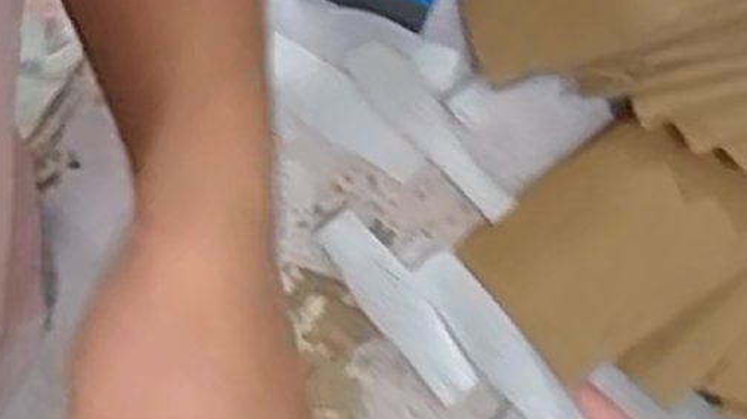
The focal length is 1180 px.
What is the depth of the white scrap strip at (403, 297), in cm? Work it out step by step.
Endpoints: (333, 217), (464, 399)
Actual size ~ 9.1 cm
Size in pixels = sqrt((464 - 333)**2 + (399 - 217)**2) = 224 px
Depth = focal length * actual size / size in pixels = 1180 * 9.1 / 224 = 47.9 cm
